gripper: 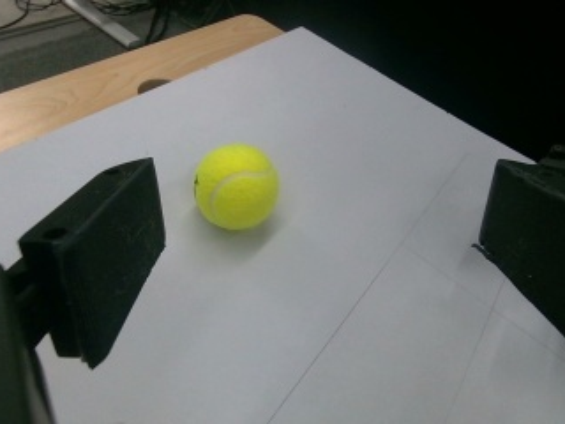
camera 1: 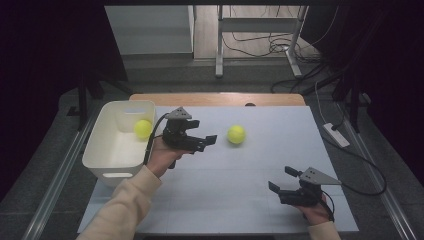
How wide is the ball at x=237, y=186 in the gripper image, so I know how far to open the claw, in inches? 2.4 inches.
